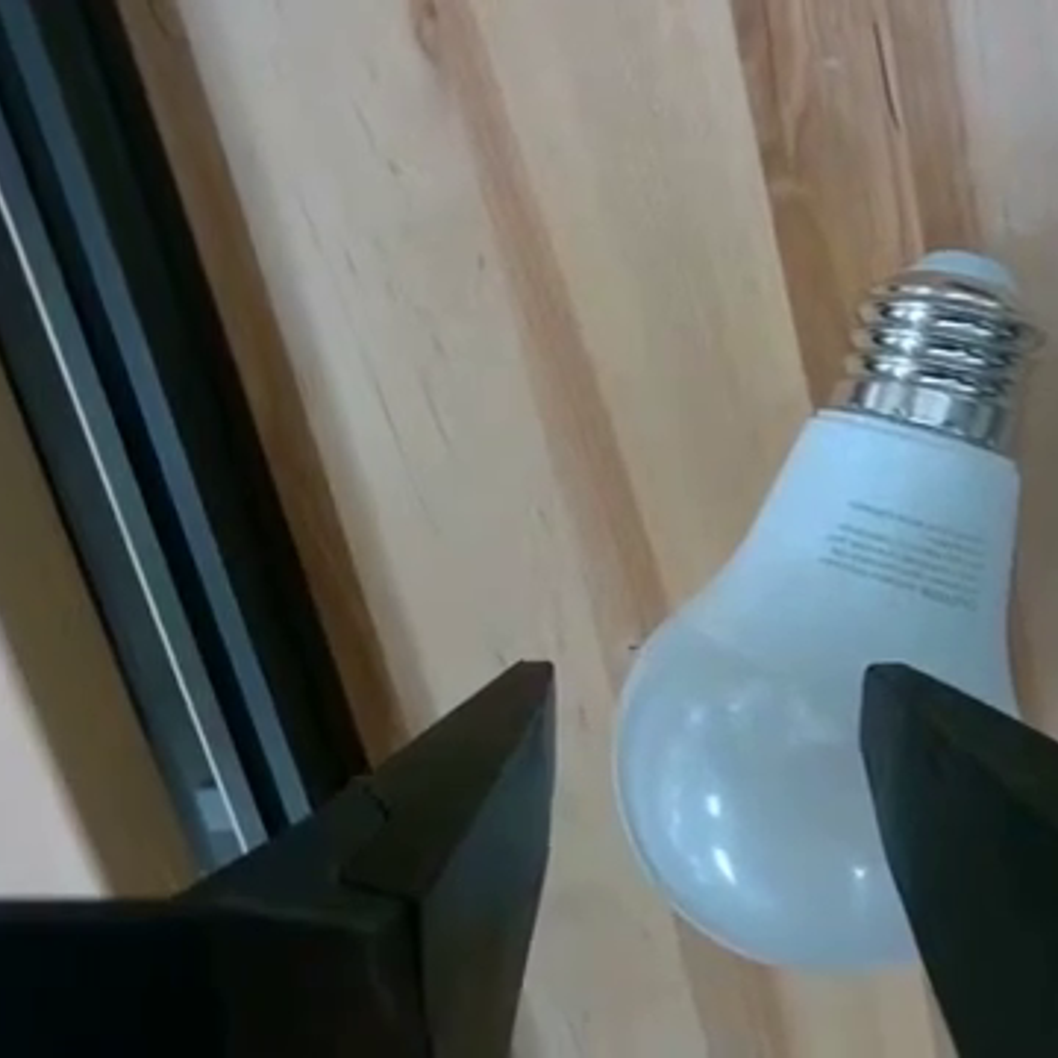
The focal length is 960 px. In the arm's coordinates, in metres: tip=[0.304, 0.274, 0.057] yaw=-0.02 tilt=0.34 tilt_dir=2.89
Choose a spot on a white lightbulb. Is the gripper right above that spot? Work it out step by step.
White lightbulb: at (806, 692)
Where the gripper would land: (734, 670)
Gap right in the image ≈ 0.009 m
Gap up in the image ≈ -0.002 m
Image right, in the arm's axes = (cos(yaw), sin(yaw)) = (cos(-0.02), sin(-0.02)) = (1.000, -0.020)
Image up, in the arm's axes = (-sin(yaw), cos(yaw)) = (0.020, 1.000)
Move = gap right · image right + gap up · image up = 0.009 · (1.000, -0.020) + (-0.002) · (0.020, 1.000) = (0.009, -0.002) m
Goal = tip + move = (0.304, 0.274) + (0.009, -0.002) = (0.313, 0.272) m
Distance to move = √(0.009² + (-0.002)²) = 0.009 m
Lined up (within 0.02 m)? 0.009 < 0.02, so yes
